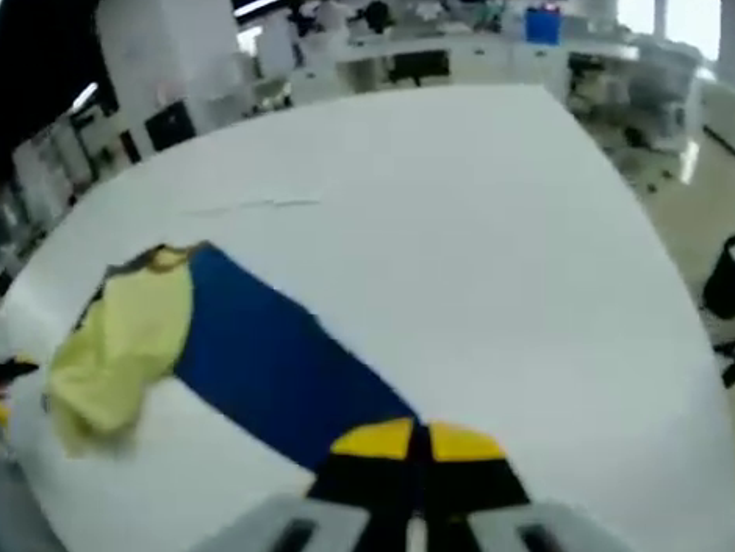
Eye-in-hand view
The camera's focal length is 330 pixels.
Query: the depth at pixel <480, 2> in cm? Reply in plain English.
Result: Measured from the camera, pixel <480, 2> is 394.3 cm away.
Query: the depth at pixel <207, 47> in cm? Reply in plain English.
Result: Measured from the camera, pixel <207, 47> is 218.0 cm away.
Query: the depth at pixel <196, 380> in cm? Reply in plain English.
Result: Measured from the camera, pixel <196, 380> is 27.7 cm away.
